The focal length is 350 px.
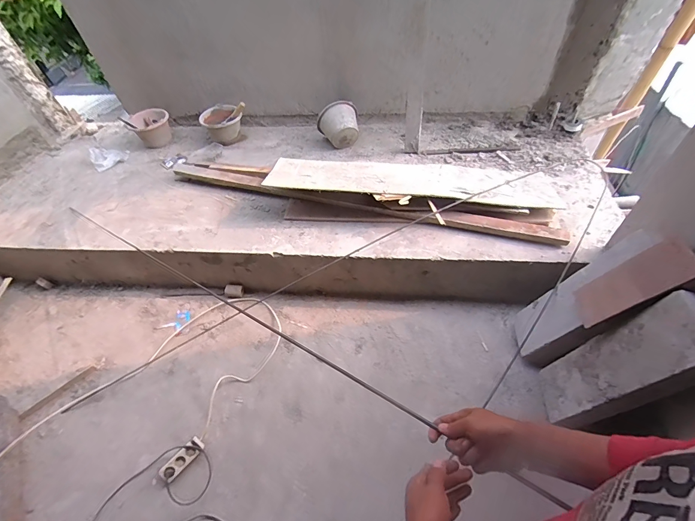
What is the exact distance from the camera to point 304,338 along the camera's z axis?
1.560 meters

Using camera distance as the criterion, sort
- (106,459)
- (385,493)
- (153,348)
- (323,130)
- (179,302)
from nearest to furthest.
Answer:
(385,493) < (106,459) < (153,348) < (179,302) < (323,130)

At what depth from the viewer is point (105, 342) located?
161.9 centimetres

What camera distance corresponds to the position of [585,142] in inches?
72.78

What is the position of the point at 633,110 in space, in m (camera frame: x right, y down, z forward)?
(1.523, -0.799, 1.843)

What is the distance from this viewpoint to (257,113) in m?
2.128

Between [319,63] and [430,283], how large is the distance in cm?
130.6

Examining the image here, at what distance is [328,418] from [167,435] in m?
0.649

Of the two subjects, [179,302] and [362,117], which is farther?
[362,117]

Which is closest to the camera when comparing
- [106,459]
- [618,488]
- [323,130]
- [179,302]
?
[618,488]

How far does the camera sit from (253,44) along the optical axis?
181.9cm

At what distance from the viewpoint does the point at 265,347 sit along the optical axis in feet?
5.063

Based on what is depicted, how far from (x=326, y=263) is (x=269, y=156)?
89.6 centimetres

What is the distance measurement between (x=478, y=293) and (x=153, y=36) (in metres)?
2.091

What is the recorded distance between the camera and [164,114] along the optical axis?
208.9 cm

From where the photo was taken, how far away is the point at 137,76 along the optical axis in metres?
1.938

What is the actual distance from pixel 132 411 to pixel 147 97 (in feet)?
5.644

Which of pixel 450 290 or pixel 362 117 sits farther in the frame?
pixel 362 117

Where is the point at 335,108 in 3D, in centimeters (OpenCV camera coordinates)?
(-6.7, -82.5, 187.5)

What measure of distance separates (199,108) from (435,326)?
186.3cm

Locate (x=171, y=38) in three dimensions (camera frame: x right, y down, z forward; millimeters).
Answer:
(-925, -1168, 1813)

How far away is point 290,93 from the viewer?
201.1cm

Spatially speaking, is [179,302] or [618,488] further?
[179,302]
